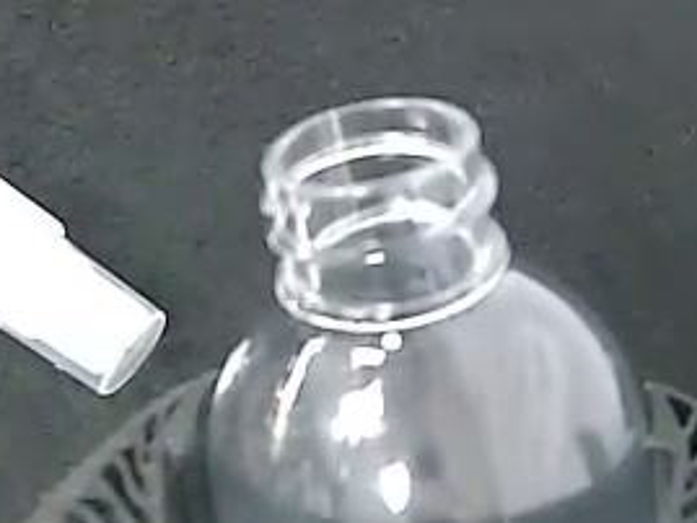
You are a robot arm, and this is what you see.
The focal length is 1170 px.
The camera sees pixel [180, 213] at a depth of 22.6 centimeters.
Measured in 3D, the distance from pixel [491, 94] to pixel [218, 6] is 6.0 centimeters.
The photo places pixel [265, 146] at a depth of 23.2 centimeters.
